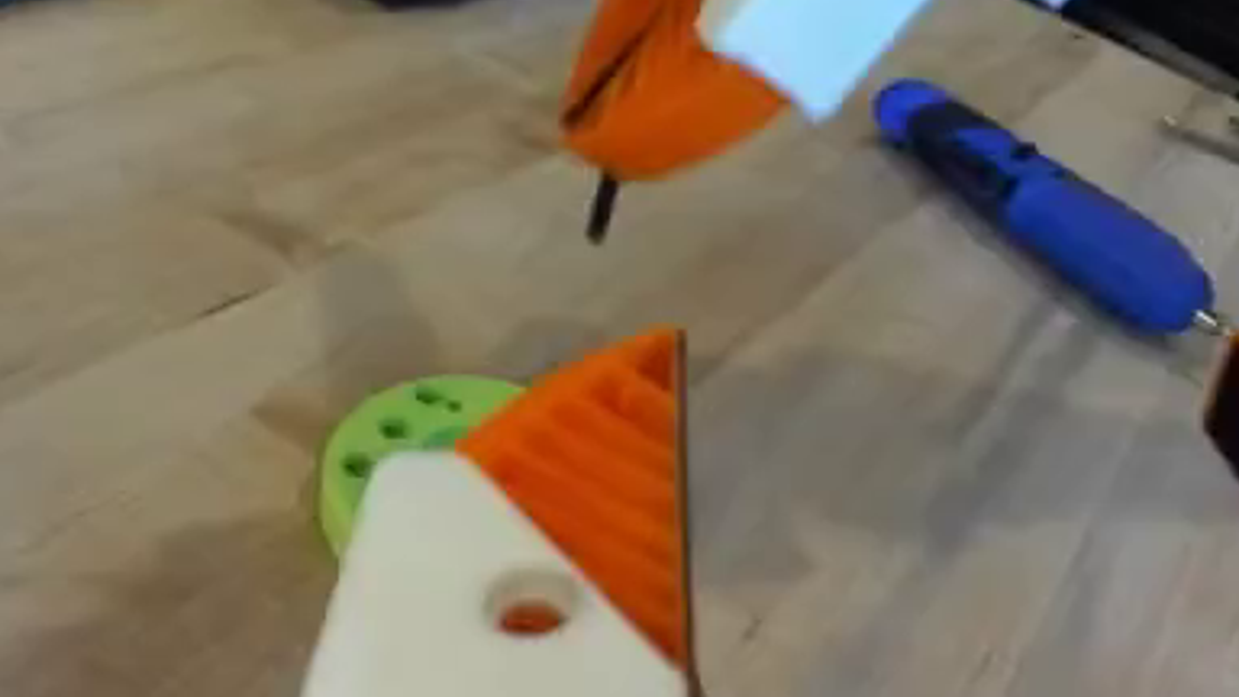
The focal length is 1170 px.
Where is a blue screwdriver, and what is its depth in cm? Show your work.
Pixel: (1050, 211)
Edge pixels: (1027, 249), (1077, 174)
Size in pixels = sqrt((1077 - 1027)^2 + (249 - 174)^2) = 90 px
True size ≈ 4.5 cm
Distance = focal length * true size / size in pixels = 1170 * 4.5 / 90 = 58.5 cm
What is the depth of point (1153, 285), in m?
0.553
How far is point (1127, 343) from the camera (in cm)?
55.9
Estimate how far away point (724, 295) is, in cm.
49.9
